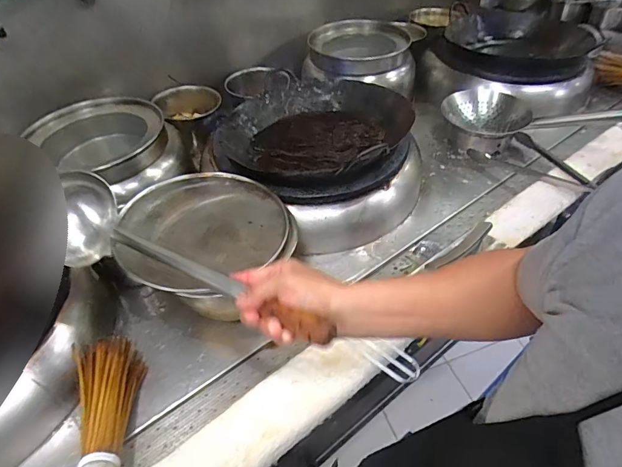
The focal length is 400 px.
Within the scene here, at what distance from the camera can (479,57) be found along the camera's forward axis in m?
1.13

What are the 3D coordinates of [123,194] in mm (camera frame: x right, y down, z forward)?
(-436, -89, 926)

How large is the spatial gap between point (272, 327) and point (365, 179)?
0.49 m

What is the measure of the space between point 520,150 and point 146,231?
3.088 feet

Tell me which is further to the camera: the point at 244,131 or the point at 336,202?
the point at 244,131

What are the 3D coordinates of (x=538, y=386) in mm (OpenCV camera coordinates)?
(136, 92, 237)

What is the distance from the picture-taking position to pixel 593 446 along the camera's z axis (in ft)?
0.64

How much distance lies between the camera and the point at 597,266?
0.730 ft

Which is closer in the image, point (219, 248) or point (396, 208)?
point (219, 248)

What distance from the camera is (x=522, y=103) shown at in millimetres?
1131

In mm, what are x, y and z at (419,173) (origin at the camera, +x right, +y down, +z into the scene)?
(276, -153, 1014)

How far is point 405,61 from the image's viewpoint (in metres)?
1.19

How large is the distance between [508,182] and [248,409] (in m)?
0.81

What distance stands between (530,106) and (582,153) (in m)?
0.22

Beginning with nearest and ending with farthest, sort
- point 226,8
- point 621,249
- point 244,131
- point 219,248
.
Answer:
point 621,249 → point 219,248 → point 244,131 → point 226,8

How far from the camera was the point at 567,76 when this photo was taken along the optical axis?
1.14m

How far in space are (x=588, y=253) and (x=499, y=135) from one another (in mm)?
894

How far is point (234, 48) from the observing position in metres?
1.55

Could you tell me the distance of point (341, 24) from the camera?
1.34 metres

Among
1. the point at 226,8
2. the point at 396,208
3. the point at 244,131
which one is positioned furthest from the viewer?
the point at 226,8

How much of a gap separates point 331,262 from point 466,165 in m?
0.48

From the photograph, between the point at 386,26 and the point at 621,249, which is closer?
the point at 621,249

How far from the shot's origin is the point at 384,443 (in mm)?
1288
